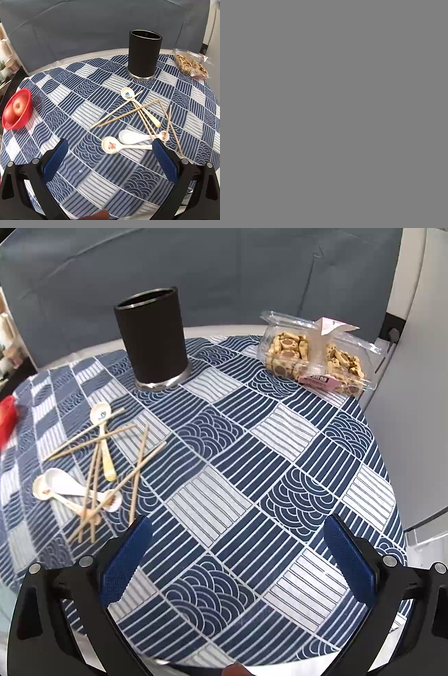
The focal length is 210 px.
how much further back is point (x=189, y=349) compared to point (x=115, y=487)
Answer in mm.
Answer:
It's 174 mm farther away.
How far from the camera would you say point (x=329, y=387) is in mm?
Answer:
The camera is 312 mm from point (x=329, y=387).
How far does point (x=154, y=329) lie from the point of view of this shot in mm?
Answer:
264 mm from the camera.
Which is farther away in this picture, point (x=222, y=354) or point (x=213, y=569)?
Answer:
Point (x=222, y=354).
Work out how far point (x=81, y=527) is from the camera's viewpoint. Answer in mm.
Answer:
219 mm from the camera.
